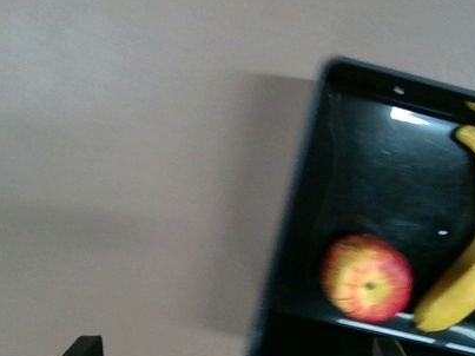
If someone looks at a mirrored copy of this photo, which side, left or right, should they search for the apple?

left

Compared with the right side of the image, does the left side show less or more of the apple?

less

